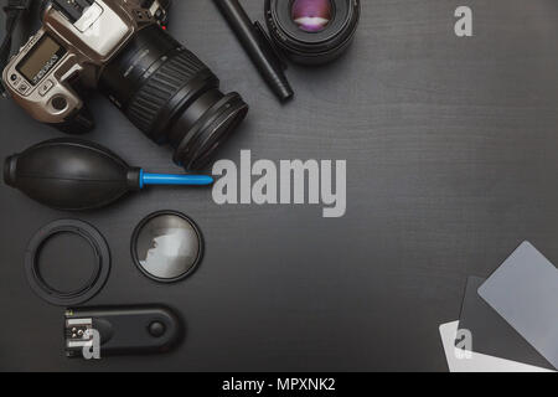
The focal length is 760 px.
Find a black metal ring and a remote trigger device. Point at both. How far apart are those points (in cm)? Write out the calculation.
Black metal ring: at (89, 284), depth ≈ 63.3 cm
Remote trigger device: at (120, 331), depth ≈ 62.2 cm
Difference in the image plane ≈ 4.7 cm
Depth difference = 63.3 − 62.2 = 1.1 cm
Distance = √(difference in the image plane² + depth difference²) = √(4.7² + 1.1²) = 4.8 cm
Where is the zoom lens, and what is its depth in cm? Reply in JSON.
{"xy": [171, 97], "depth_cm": 58.7}
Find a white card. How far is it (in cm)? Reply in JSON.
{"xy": [476, 357], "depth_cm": 63.6}
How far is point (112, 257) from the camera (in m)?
0.638
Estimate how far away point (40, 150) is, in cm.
60.4
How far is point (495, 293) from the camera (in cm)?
63.8
